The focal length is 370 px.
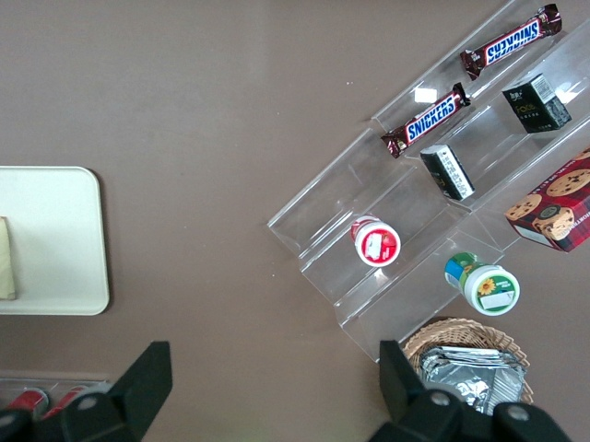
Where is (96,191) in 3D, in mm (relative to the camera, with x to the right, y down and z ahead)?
(-339, -45, 610)

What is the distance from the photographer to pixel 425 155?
0.46m

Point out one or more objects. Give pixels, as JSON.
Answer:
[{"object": "sandwich", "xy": [6, 258]}]

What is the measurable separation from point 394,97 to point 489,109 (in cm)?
14.9

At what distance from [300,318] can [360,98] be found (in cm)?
38.5

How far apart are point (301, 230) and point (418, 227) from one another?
19.4cm

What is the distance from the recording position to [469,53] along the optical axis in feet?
1.70

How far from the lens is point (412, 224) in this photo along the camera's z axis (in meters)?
0.61

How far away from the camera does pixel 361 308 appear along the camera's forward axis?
1.732 feet

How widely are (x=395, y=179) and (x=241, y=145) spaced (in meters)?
0.26

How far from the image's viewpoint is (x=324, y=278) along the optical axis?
1.975 feet

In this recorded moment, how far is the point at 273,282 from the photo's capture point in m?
0.63

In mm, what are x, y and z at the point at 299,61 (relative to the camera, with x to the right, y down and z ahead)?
(-2, -245, 571)

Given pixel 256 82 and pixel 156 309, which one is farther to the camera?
pixel 156 309

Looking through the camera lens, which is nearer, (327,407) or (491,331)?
(491,331)

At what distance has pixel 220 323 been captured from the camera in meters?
0.65

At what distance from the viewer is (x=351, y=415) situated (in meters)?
0.67
